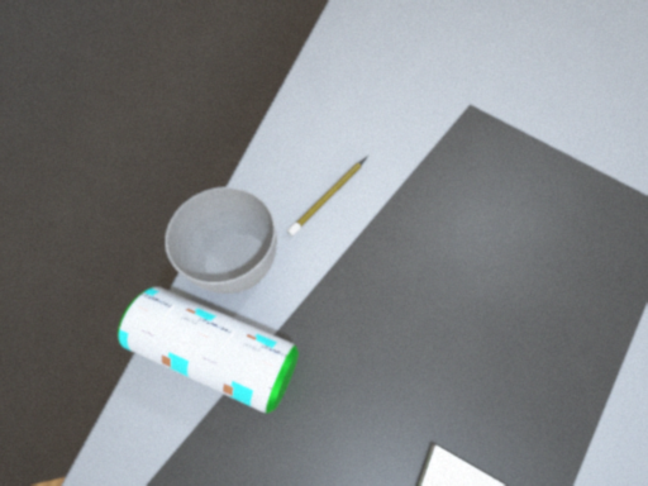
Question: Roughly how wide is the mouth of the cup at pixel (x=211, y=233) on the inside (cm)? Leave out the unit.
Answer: 8.6

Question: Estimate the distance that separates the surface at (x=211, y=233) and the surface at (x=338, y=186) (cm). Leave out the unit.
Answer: 13.8

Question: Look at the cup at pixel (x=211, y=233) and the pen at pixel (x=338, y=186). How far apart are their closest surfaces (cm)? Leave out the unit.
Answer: 2.3

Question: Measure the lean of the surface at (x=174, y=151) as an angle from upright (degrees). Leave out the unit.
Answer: 0

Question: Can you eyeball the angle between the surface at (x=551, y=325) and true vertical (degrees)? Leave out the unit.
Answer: 90

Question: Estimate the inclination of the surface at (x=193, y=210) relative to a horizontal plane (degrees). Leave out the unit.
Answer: 86

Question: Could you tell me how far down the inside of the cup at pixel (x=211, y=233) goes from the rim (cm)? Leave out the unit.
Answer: 5.9

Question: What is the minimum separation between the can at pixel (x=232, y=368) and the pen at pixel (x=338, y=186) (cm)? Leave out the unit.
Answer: 10.1

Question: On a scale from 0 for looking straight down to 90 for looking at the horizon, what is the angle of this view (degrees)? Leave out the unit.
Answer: 26

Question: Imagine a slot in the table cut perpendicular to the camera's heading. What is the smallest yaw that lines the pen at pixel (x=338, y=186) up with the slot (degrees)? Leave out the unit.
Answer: 50

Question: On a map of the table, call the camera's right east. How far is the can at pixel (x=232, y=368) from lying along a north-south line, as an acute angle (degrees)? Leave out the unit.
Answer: 69

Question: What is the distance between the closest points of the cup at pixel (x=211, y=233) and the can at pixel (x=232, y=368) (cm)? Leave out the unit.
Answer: 1.3

